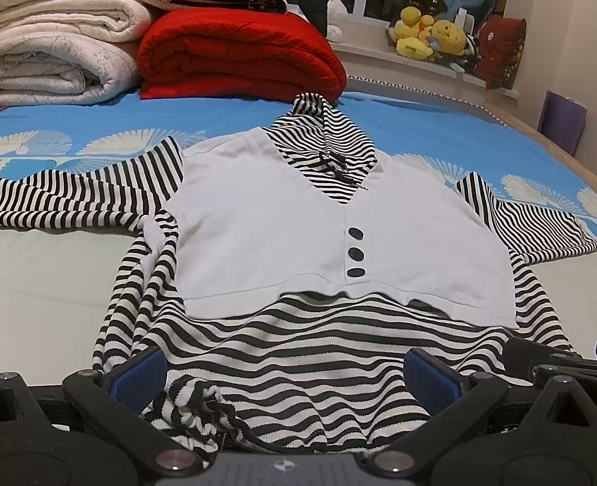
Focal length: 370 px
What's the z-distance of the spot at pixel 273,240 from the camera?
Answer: Around 44.6 cm.
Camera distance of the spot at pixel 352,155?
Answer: Close to 70.2 cm.
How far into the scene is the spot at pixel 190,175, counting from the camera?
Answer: 54.2 cm.
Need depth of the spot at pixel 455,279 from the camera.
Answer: 43.2 cm from the camera.
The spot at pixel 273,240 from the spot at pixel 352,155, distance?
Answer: Around 33.4 cm, point to point.
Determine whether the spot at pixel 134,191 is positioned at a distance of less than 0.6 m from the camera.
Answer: yes
